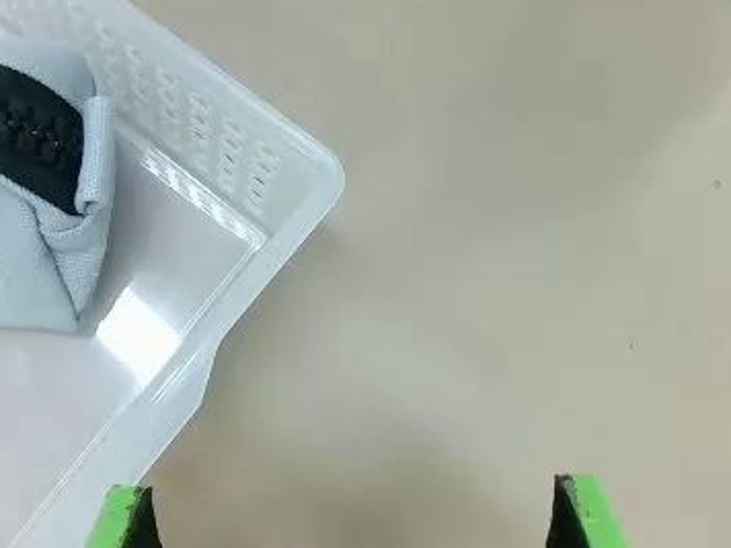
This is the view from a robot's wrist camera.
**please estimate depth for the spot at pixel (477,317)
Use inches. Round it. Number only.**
11

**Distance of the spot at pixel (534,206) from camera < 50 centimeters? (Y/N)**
Y

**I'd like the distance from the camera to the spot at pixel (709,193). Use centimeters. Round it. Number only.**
30

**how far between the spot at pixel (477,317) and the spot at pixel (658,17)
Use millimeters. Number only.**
168

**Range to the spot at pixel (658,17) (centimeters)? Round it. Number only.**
31

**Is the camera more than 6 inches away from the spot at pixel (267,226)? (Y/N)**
Y

